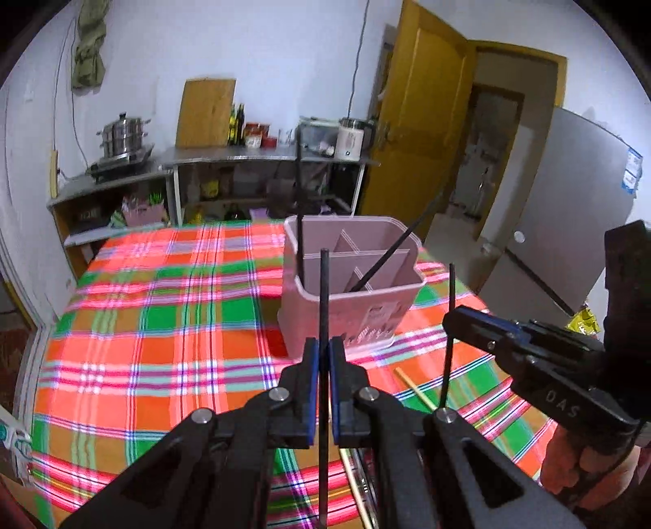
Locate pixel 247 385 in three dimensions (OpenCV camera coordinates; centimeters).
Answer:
(-8.0, 11.4, 24.6)

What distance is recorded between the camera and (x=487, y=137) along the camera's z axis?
8.569ft

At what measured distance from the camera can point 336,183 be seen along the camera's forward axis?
1.668m

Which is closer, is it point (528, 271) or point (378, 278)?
point (378, 278)

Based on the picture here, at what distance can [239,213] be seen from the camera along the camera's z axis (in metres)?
1.537

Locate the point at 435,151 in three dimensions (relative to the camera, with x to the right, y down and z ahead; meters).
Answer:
(0.847, -0.957, 1.556)

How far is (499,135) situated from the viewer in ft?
7.802

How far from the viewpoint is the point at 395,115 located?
4.138 ft

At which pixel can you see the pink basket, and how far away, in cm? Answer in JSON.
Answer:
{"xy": [350, 309], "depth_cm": 24.3}

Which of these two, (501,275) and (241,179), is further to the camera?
(241,179)

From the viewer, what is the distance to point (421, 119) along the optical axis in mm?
1339

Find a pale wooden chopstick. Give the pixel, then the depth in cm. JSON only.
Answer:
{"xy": [416, 390], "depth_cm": 26.7}

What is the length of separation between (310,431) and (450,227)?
127.38 inches

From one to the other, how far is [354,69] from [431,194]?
3.796ft

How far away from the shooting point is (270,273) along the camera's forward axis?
39.3 centimetres

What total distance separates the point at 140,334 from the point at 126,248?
0.850 feet

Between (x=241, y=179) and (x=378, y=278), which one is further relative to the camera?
(x=241, y=179)

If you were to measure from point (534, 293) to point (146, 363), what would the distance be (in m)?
1.285

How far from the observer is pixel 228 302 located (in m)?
0.329
